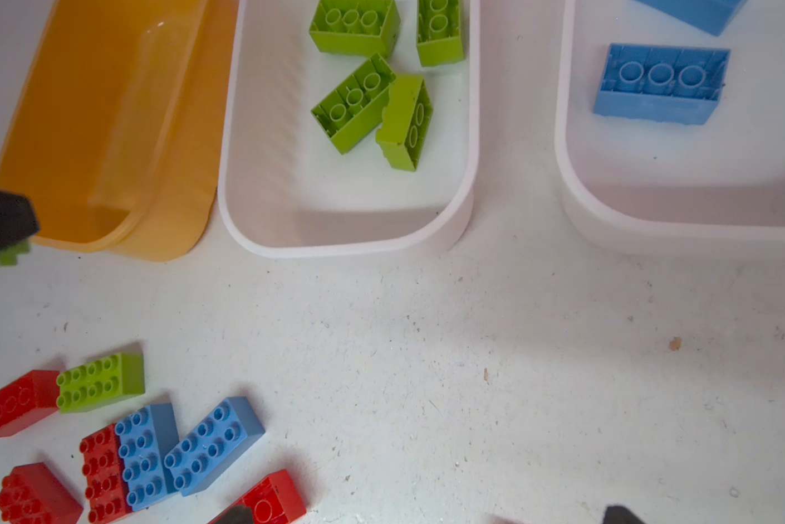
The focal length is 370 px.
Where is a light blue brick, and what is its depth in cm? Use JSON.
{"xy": [222, 436], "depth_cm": 25.4}
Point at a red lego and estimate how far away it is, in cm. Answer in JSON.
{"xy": [26, 399], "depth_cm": 31.4}
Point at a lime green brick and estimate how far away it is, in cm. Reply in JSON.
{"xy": [408, 113], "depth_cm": 24.5}
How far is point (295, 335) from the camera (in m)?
0.279
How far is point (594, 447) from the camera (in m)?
0.218
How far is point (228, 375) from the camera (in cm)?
28.8
